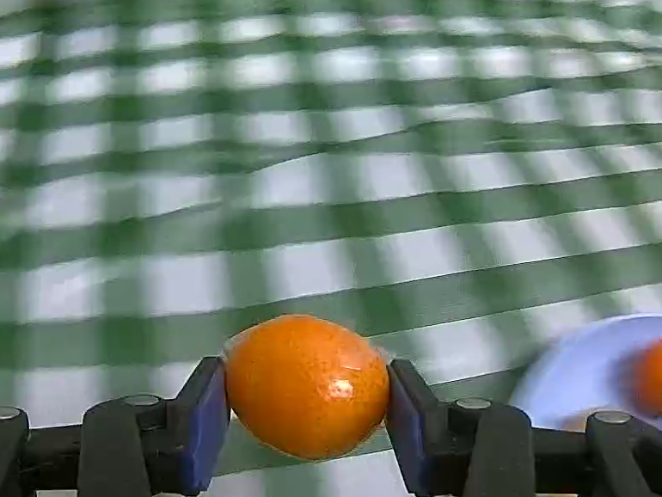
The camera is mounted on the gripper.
Prompt: Would the plate @ column 583, row 372 sit on the right once the photo is rotated through 180 degrees?
Response: no

Prompt: Suppose the picture is rotated 270 degrees clockwise. Is the plate @ column 583, row 372 then in the top or bottom half?
Response: top

